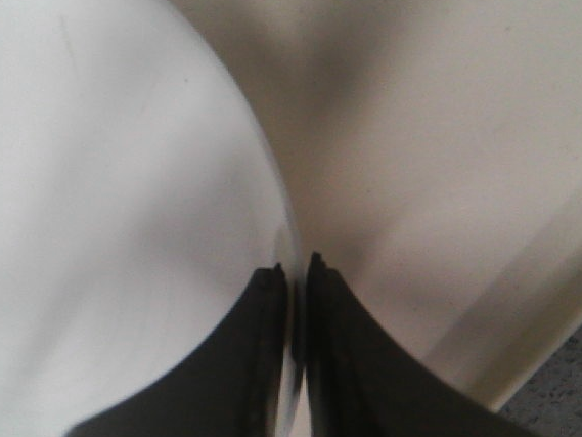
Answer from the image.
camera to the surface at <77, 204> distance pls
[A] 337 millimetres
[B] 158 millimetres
B

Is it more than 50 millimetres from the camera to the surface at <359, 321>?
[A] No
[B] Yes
B

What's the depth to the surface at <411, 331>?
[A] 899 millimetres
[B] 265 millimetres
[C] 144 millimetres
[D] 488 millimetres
C

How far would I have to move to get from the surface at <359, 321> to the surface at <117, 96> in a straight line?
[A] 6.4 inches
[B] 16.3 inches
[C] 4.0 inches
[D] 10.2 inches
C

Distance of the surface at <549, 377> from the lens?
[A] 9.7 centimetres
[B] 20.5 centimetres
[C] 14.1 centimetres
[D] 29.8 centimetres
C

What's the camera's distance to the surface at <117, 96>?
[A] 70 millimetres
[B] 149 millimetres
B

